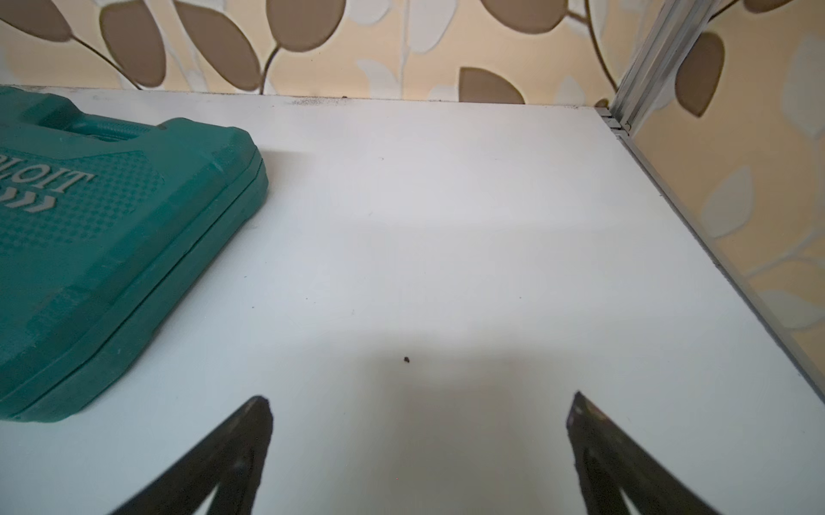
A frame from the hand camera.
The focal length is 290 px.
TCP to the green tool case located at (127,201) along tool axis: 103 millimetres
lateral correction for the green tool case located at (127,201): left
